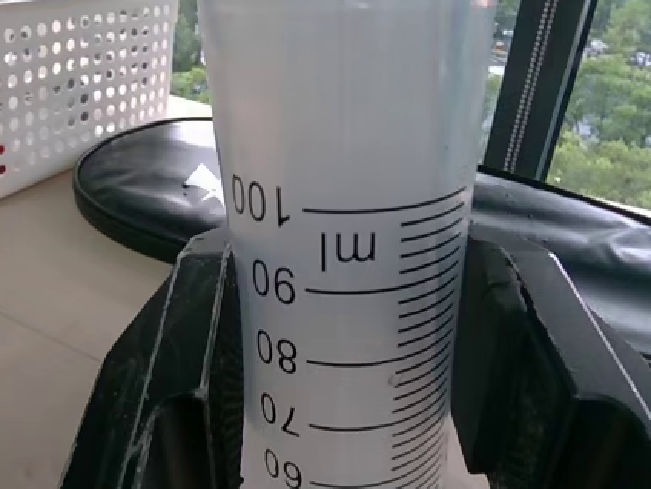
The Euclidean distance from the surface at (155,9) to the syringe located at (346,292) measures 45 centimeters.
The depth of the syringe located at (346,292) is 8 centimeters.
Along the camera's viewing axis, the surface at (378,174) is 7 centimeters out.
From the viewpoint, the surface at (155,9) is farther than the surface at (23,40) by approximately 10 centimeters.
